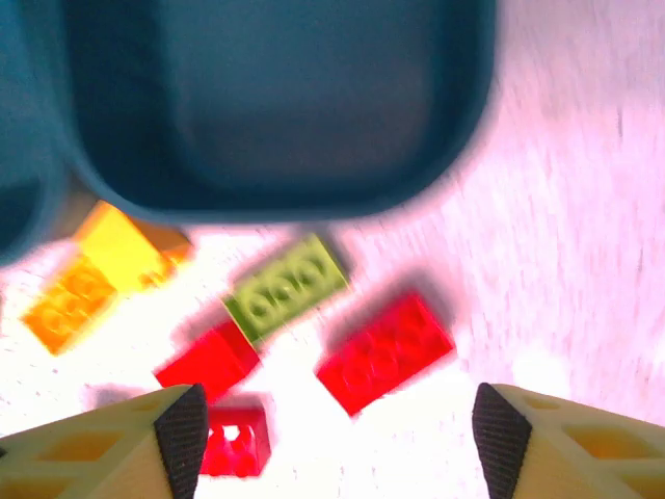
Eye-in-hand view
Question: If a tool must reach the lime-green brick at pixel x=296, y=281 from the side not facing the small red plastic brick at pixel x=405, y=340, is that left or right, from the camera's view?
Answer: left

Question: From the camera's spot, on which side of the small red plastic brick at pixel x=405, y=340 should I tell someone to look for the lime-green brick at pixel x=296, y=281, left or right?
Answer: left

